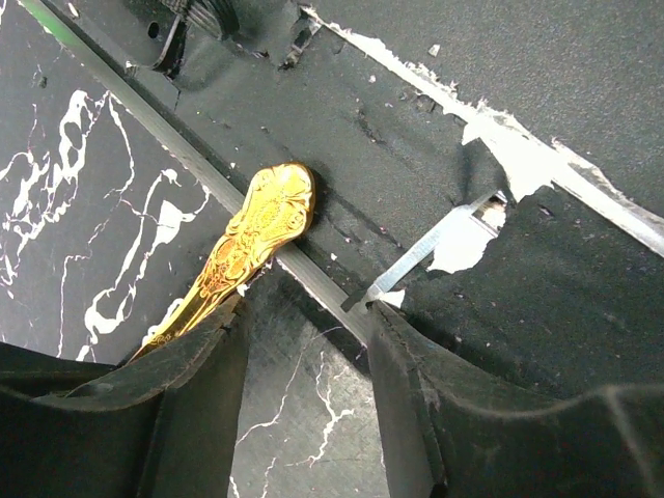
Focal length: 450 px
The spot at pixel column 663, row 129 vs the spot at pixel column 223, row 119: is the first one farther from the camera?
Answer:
no
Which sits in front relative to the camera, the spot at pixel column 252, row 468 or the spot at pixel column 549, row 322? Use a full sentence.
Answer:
Depth-wise, of the spot at pixel column 252, row 468 and the spot at pixel column 549, row 322, the nearer is the spot at pixel column 549, row 322.
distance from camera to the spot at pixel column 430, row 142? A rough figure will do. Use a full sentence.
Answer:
The depth of the spot at pixel column 430, row 142 is 5 inches.
